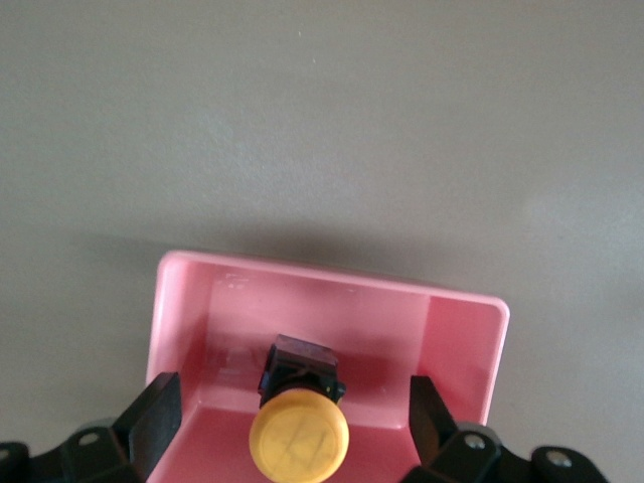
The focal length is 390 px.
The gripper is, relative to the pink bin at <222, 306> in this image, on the right.
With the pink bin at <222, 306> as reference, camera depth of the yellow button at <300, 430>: closer.
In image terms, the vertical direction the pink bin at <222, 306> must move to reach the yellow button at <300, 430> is down.
